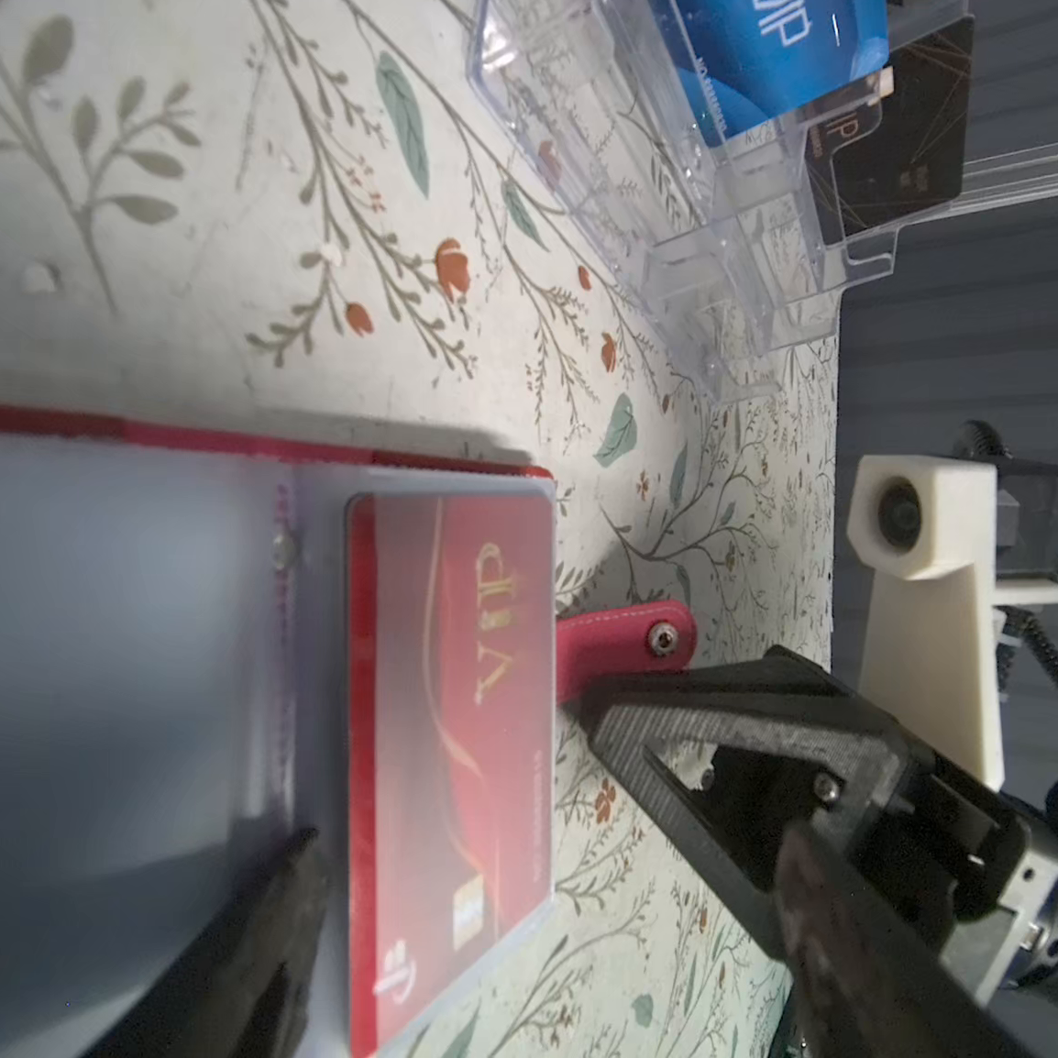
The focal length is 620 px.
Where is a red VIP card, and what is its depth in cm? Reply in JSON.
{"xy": [447, 559], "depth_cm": 10.9}
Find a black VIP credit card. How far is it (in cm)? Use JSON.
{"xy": [887, 173], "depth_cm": 23.8}
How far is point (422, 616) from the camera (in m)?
0.103
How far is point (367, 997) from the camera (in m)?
0.097
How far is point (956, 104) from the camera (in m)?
0.216
